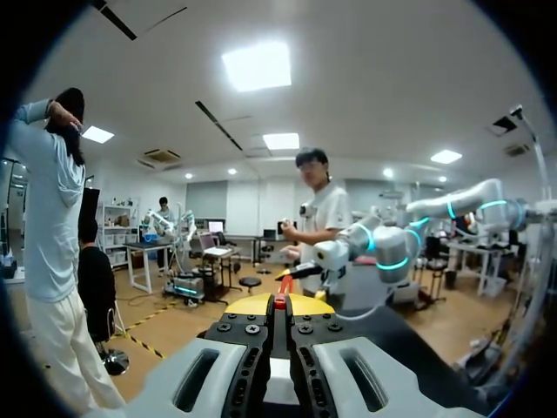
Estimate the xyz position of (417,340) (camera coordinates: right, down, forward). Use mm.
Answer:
(467, 433, 396)

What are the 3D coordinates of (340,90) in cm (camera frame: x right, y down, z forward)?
(65.5, -141.3, 165.3)

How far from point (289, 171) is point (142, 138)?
139.76 inches

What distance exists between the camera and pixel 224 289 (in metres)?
2.830

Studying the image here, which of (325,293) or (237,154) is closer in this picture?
(325,293)

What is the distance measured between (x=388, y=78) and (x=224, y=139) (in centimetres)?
270.2

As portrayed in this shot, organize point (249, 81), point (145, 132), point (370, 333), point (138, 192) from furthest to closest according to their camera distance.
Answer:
point (138, 192), point (145, 132), point (249, 81), point (370, 333)

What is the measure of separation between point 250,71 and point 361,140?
2.358 meters

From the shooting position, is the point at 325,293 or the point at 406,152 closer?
the point at 325,293

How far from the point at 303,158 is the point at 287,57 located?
1.033m

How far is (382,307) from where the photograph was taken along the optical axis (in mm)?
715

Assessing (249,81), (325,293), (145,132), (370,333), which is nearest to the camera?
(325,293)

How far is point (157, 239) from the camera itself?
2.807 metres

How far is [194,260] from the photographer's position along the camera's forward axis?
4499 mm

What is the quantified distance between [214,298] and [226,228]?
303.8 cm

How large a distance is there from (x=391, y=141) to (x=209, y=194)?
5.054m

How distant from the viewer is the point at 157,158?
3.346 metres

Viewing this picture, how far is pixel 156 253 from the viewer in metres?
4.345

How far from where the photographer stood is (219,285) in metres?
2.875

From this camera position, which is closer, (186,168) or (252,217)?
(186,168)

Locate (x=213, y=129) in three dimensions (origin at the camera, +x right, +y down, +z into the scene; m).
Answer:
(-1.088, -1.360, 2.542)

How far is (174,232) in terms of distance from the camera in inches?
94.66

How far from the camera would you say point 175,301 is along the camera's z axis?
6.939 ft
